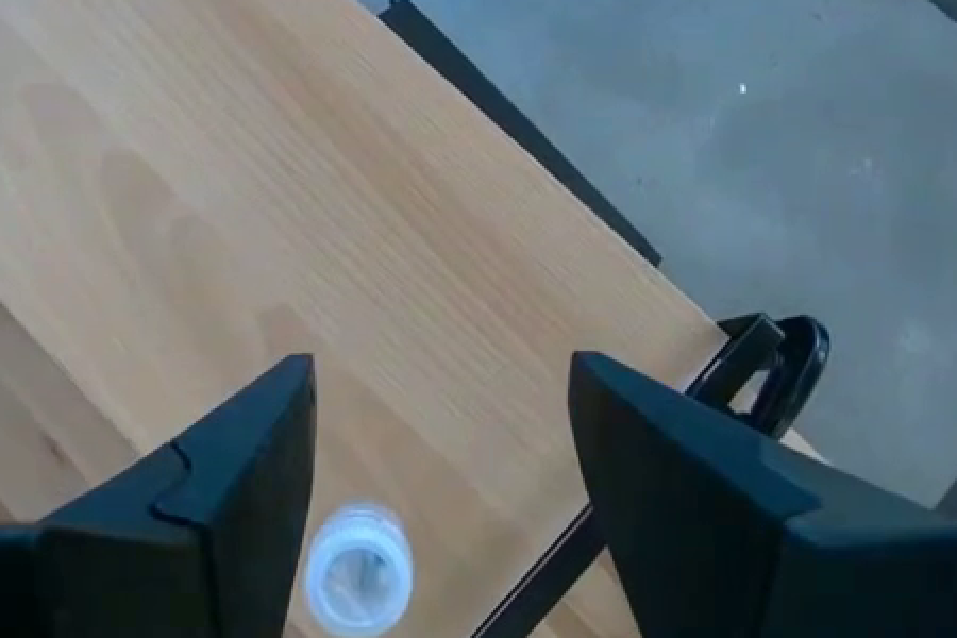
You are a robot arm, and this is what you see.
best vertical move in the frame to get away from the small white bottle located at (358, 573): up
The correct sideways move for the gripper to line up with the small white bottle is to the left.
